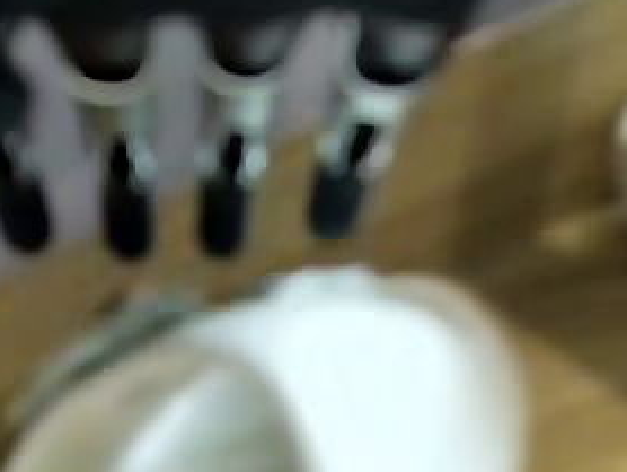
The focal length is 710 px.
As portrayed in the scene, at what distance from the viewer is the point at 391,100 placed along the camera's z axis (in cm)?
13.6

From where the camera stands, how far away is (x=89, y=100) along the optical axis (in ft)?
0.46

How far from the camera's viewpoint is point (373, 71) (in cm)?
13.0

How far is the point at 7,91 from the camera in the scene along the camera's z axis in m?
0.06

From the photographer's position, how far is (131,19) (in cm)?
8.5

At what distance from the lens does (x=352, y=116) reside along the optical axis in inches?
5.62
